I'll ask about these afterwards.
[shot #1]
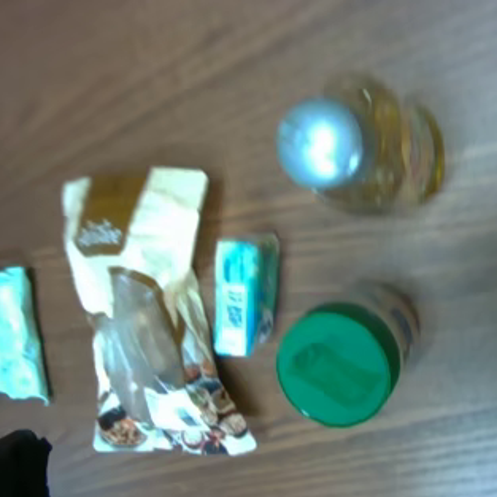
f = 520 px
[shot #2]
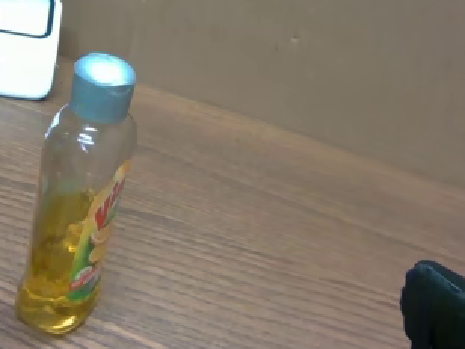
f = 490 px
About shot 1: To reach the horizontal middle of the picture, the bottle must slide left.
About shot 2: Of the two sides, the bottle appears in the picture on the left.
